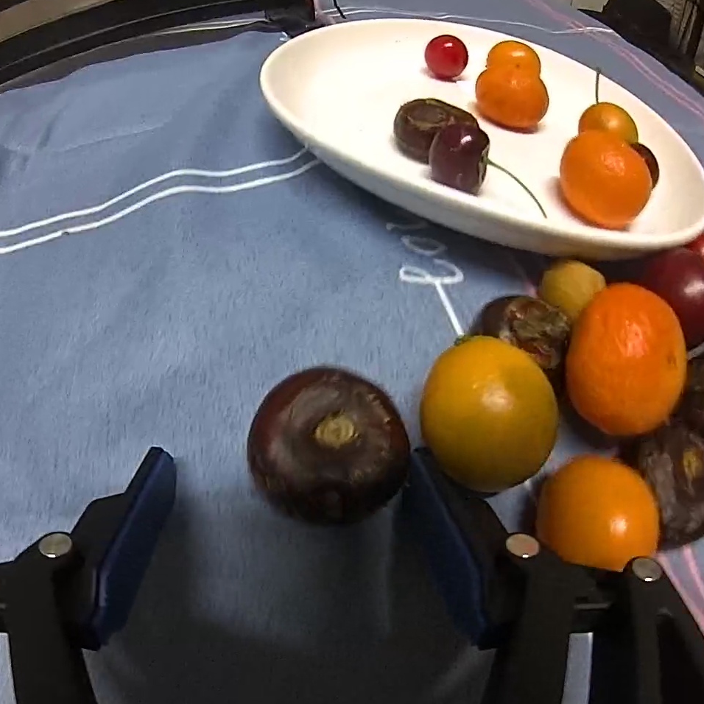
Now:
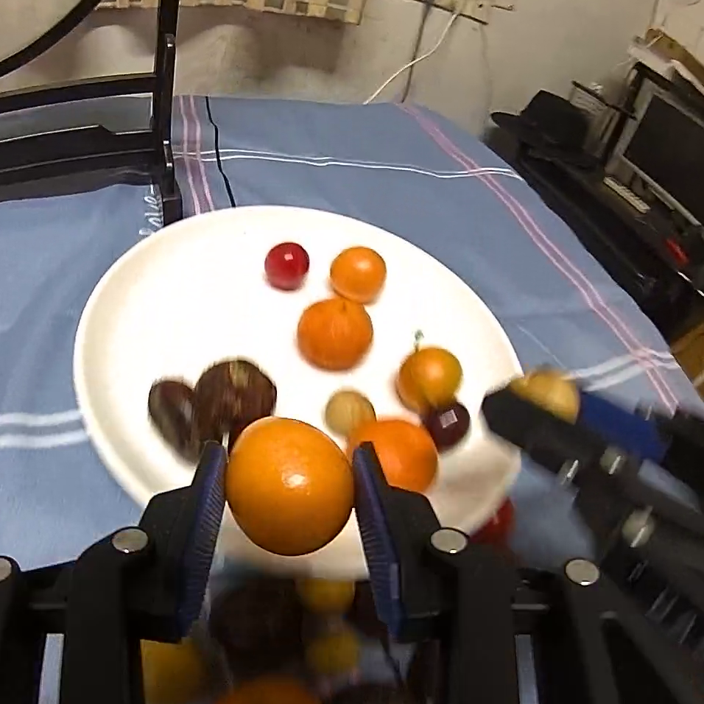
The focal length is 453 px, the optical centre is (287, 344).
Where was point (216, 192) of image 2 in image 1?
hidden
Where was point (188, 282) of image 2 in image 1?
[355, 69]
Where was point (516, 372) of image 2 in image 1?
[681, 146]
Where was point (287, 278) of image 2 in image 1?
[449, 66]
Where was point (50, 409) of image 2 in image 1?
[228, 166]
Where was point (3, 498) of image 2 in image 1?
[176, 243]
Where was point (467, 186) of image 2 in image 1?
[580, 40]
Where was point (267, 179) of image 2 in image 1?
hidden
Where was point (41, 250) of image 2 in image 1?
[184, 75]
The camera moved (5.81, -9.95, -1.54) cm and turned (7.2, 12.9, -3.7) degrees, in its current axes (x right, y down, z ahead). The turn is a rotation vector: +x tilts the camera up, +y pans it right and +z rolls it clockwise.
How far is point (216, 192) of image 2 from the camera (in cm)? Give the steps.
In image 1: hidden, so can't triangulate
Depth ~ 39.0 cm
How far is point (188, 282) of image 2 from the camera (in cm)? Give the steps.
In image 1: (355, 69)
Lens distortion: too large to triangulate
Depth ~ 28.5 cm
